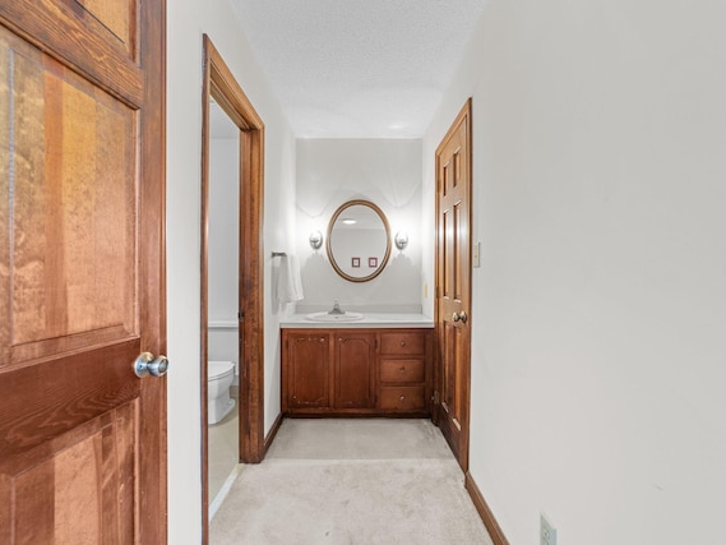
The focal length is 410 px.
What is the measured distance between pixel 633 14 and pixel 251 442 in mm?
2506

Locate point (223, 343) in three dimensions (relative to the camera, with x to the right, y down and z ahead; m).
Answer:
(-1.31, 0.67, 3.83)

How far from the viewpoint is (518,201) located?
1553 mm

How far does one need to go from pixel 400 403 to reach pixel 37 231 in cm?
282

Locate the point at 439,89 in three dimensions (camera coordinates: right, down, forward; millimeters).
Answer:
(525, -1252, 2789)

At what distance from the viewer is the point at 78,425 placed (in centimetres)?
82

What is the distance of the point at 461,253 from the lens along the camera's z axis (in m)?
2.42

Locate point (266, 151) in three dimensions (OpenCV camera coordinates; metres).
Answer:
(-0.62, -0.77, 2.59)

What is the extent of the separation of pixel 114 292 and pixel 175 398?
55 cm

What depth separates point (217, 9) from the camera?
174 centimetres

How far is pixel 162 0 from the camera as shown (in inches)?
44.5

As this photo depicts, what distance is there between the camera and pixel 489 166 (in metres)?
1.91

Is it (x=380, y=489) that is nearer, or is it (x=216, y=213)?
(x=380, y=489)

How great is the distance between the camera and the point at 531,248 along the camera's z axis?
56.5 inches

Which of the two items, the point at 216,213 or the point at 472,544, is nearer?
the point at 472,544

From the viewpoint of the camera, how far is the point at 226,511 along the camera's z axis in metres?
1.95

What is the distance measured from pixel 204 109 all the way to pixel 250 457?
75.6 inches

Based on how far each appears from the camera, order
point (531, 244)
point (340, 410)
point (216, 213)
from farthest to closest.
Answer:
1. point (216, 213)
2. point (340, 410)
3. point (531, 244)

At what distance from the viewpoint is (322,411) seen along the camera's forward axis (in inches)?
124

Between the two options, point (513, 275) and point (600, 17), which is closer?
point (600, 17)

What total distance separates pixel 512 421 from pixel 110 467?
4.38ft

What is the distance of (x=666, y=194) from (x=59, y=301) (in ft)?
3.93

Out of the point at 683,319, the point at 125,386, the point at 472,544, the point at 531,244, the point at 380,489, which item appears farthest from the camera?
the point at 380,489
